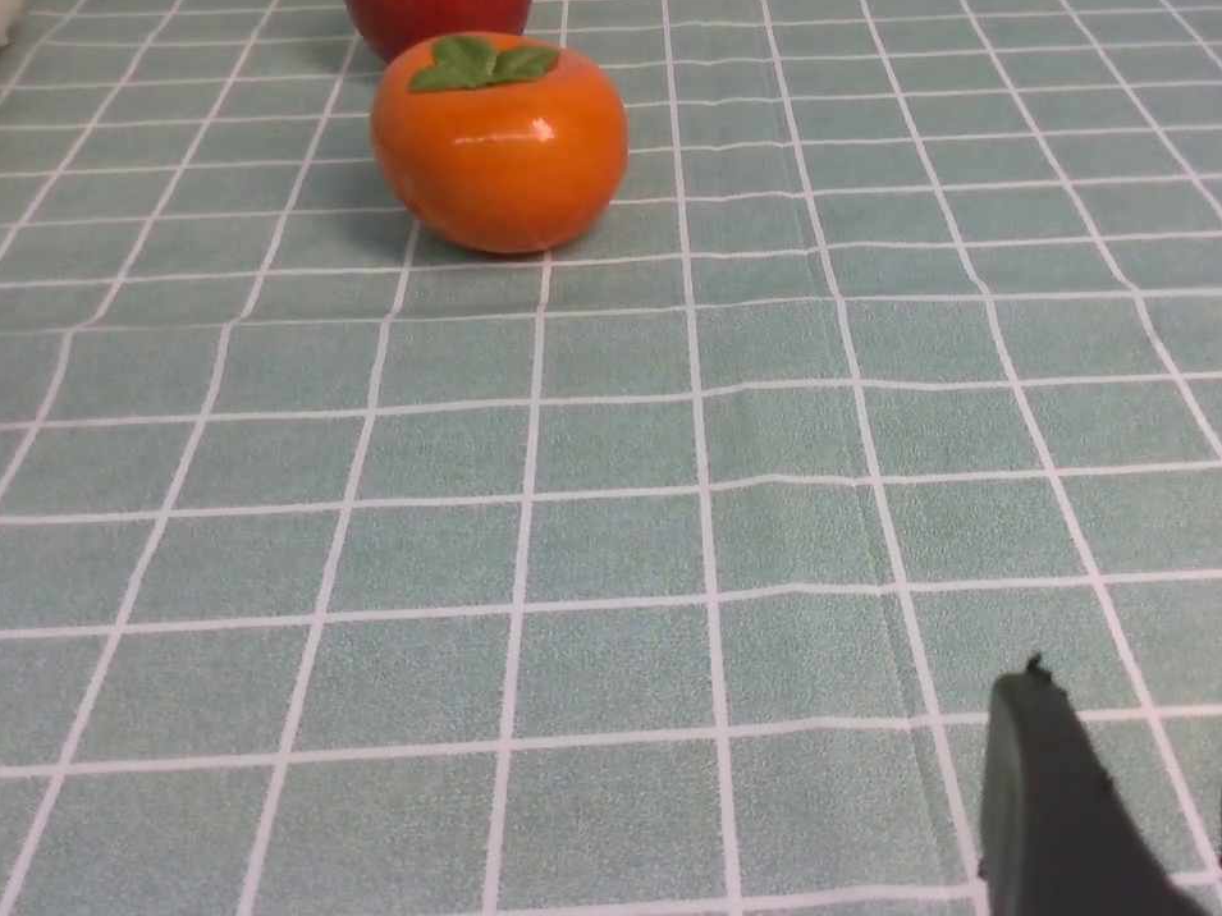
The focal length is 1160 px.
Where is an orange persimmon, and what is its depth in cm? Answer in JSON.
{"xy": [497, 118], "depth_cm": 37.0}
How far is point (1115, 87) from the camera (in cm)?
50.5
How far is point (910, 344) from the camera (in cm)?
37.5
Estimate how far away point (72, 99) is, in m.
0.525
